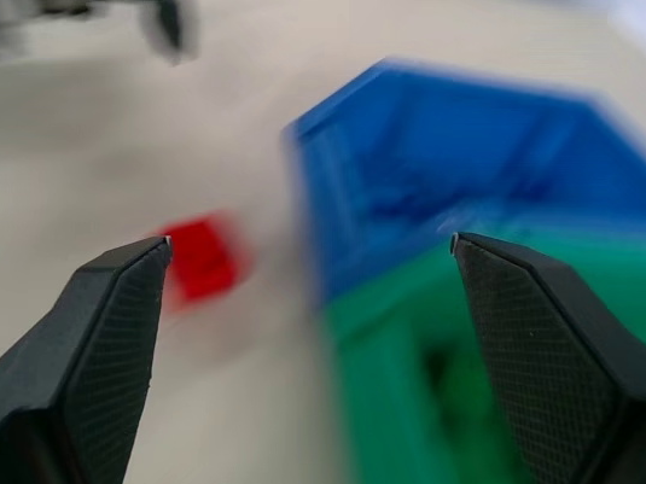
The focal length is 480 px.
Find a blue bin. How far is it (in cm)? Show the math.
Location: (414, 151)
Opposite edges: (307, 190), (612, 127)
Apparent size = sqrt((612 - 307)^2 + (190 - 127)^2) = 311 px
Physical size ≈ 16.9 cm
Depth = focal length * physical size / apparent size = 480 * 16.9 / 311 = 26.1 cm
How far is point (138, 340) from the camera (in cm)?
7.9
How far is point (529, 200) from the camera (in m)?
0.291
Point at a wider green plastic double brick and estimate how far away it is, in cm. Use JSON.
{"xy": [403, 378], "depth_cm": 15.1}
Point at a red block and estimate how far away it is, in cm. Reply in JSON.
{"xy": [208, 266], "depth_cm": 21.1}
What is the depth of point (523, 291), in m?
0.074
